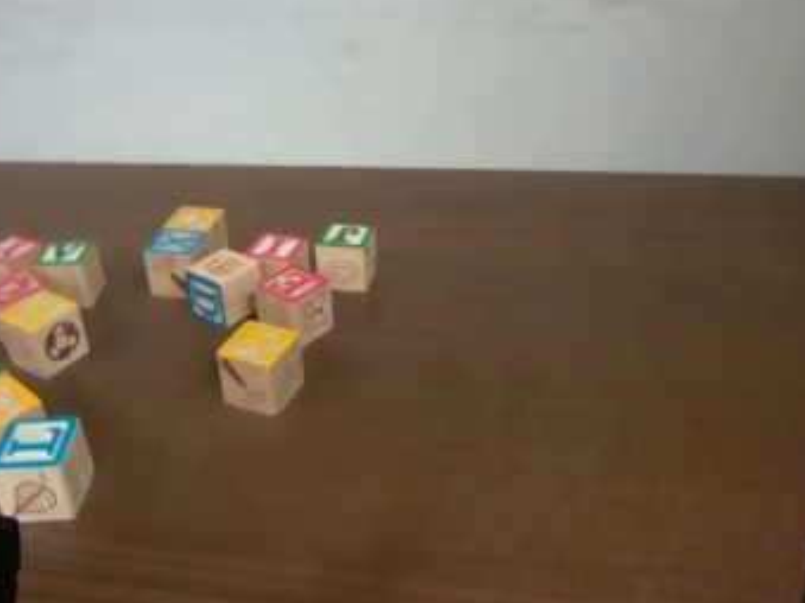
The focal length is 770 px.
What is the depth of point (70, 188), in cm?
61.0
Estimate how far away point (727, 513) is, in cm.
31.0
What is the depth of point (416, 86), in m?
0.599
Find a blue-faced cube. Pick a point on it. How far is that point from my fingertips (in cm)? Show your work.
Where the fingertips would meet: pixel (371, 537), depth ≈ 9.5 cm
Blue-faced cube: pixel (39, 471), depth ≈ 30.3 cm
Ahead = object depth - fingertip depth = 30.3 - 9.5 = 20.8 cm
Right of the fingertips ≈ -13.2 cm
Down from the fingertips ≈ 5.1 cm
Distance = √(ahead² + right² + down²) = √(20.8² + (-13.2)² + 5.1²) = 25.2 cm
